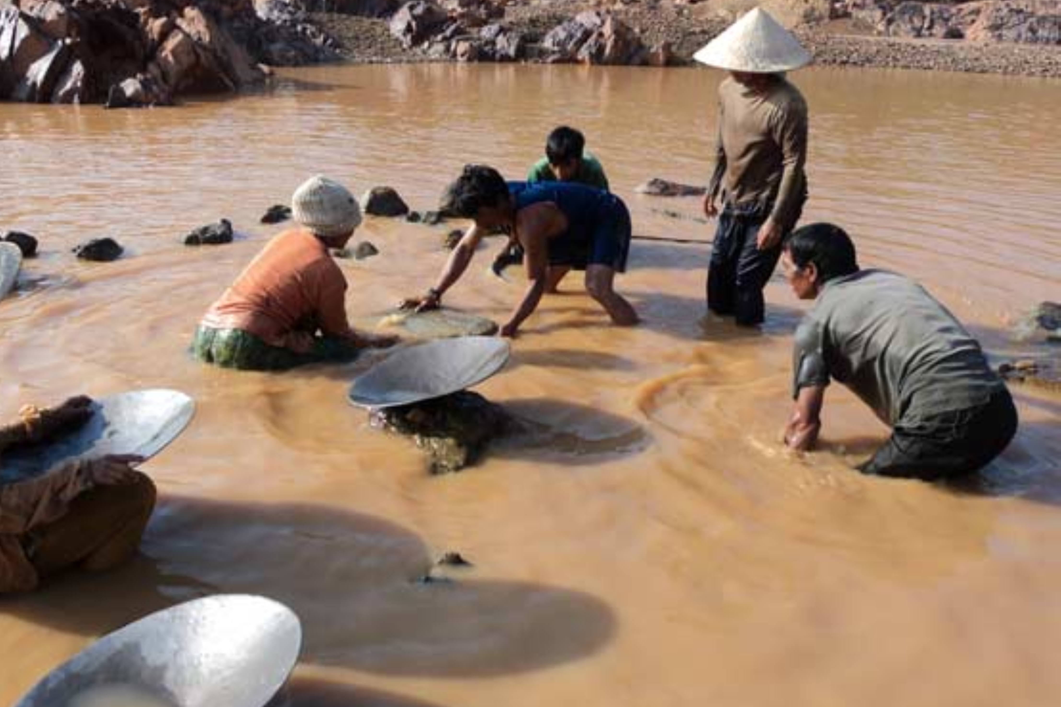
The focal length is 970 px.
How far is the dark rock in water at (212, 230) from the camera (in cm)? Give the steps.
Opposite edges: (183, 240), (234, 231)
True size: about 40.5 cm
Size in pixels = sqrt((234 - 183)^2 + (240 - 231)^2) = 52 px
Depth = focal length * true size / size in pixels = 970 * 40.5 / 52 = 755.5 cm
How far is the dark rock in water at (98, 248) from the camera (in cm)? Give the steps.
Opposite edges: (72, 249), (124, 249)
True size: about 37.5 cm
Size in pixels = 124 - 72 = 52 px
Depth = focal length * true size / size in pixels = 970 * 37.5 / 52 = 699.5 cm
